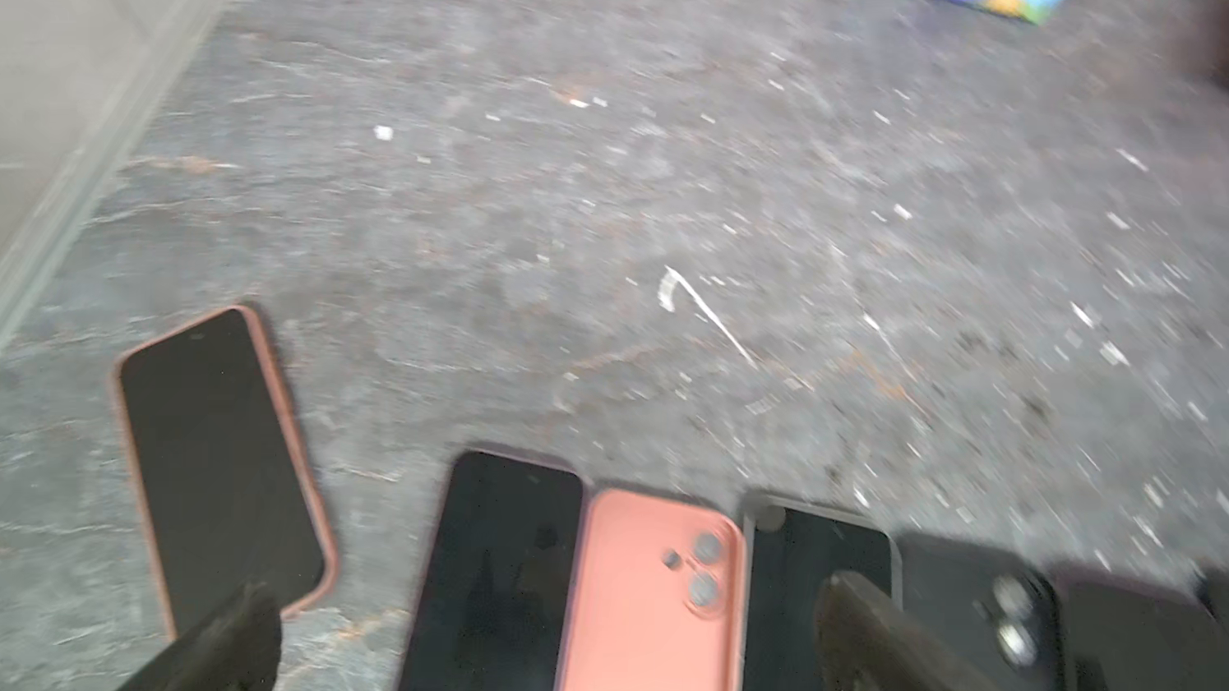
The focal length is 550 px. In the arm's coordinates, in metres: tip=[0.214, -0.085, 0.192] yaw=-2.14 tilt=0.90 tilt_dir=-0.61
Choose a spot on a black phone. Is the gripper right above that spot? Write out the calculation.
Black phone: at (478, 630)
Spot straight below the gripper: (525, 594)
Offset right in the picture ~ -0.021 m
Offset up in the picture ~ -0.013 m
Picture right, in the arm's axes = (cos(yaw), sin(yaw)) = (cos(-2.14), sin(-2.14)) = (-0.539, -0.842)
Picture up, in the arm's axes = (-sin(yaw), cos(yaw)) = (0.842, -0.539)
Move = offset right * picture right + offset up * picture up = -0.021 * (-0.539, -0.842) + (-0.013) * (0.842, -0.539) = (0.000, 0.025) m
Target = tip + move = (0.214, -0.085) + (0.000, 0.025) = (0.214, -0.060) m
Distance to move = sqrt(0.000**2 + 0.025**2) = 0.025 m
Lined up (within 0.02 m)? 0.025 >= 0.02, so no
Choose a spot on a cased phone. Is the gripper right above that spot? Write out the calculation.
Cased phone: at (222, 459)
Spot straight below the gripper: (525, 594)
Offset right in the picture ~ -0.150 m
Offset up in the picture ~ 0.057 m
Picture right, in the arm's axes = (cos(yaw), sin(yaw)) = (cos(-2.14), sin(-2.14)) = (-0.539, -0.842)
Picture up, in the arm's axes = (-sin(yaw), cos(yaw)) = (0.842, -0.539)
Move = offset right * picture right + offset up * picture up = -0.150 * (-0.539, -0.842) + 0.057 * (0.842, -0.539) = (0.129, 0.096) m
Target = tip + move = (0.214, -0.085) + (0.129, 0.096) = (0.343, 0.011) m
Distance to move = sqrt(0.129**2 + 0.096**2) = 0.161 m
Lined up (within 0.02 m)? 0.161 >= 0.02, so no
